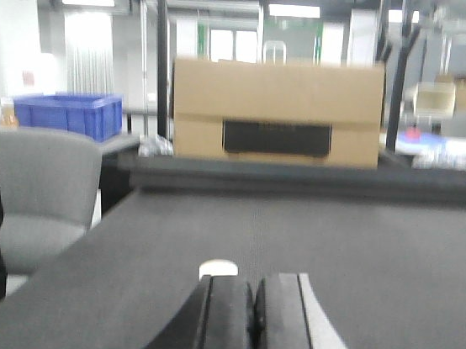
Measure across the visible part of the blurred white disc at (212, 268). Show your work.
True size ≈ 5.2 cm
Endpoints: (199, 270), (237, 266)
Apparent size = √((237 - 199)² + (270 - 266)²) = 38 px
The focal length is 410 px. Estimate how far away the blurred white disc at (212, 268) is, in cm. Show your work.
Depth = focal length × true size / apparent size = 410 × 5.2 / 38 = 56.1 cm
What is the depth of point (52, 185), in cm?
122.9
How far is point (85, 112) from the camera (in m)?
1.489
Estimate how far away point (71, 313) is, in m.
0.442
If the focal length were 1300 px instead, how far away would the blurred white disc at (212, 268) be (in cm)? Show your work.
Depth = focal length × true size / apparent size = 1300 × 5.2 / 38 = 177.9 cm
